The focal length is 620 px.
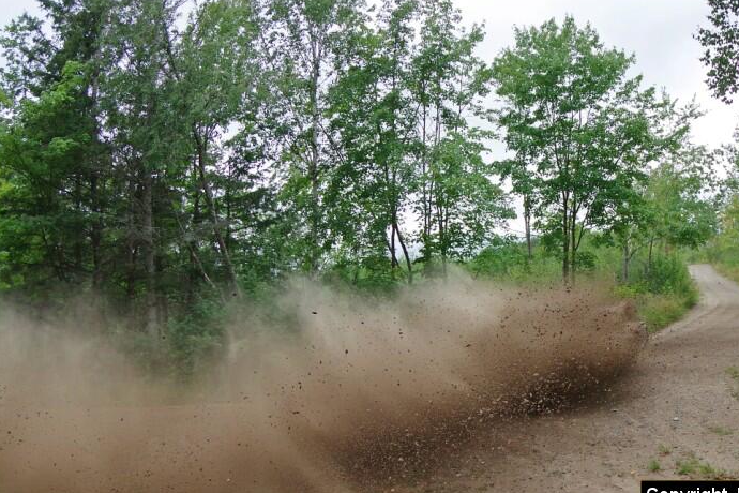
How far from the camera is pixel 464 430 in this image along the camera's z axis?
427 inches

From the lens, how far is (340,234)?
1918 centimetres

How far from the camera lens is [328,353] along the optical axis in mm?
13251

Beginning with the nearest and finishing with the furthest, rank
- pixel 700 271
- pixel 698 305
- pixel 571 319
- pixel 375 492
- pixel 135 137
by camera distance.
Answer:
pixel 375 492
pixel 571 319
pixel 135 137
pixel 698 305
pixel 700 271

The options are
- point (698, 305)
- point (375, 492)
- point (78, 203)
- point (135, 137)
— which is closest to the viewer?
point (375, 492)

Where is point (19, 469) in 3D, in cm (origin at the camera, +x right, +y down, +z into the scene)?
(-601, 383, 1102)

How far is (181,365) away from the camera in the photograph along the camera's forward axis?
55.5 ft

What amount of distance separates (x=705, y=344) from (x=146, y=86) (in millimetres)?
17210

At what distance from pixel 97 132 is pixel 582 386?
1792 cm

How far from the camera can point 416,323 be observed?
1365 cm

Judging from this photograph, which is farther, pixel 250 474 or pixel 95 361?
pixel 95 361

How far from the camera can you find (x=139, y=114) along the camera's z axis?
19032mm

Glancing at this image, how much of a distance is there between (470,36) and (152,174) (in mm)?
10939

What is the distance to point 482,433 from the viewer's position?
10.8 meters

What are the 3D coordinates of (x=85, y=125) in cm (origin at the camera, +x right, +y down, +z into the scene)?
(-979, -416, 2161)

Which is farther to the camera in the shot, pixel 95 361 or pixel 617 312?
pixel 95 361

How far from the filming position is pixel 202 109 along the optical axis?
1778 centimetres

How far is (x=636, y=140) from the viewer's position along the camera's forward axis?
1940cm

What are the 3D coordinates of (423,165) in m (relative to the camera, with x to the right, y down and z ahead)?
(1.60, -2.39, 18.30)

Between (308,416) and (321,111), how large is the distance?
11121 millimetres

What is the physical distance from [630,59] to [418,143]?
8016 millimetres

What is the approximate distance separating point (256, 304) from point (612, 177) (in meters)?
11.8

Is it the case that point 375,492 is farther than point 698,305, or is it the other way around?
point 698,305
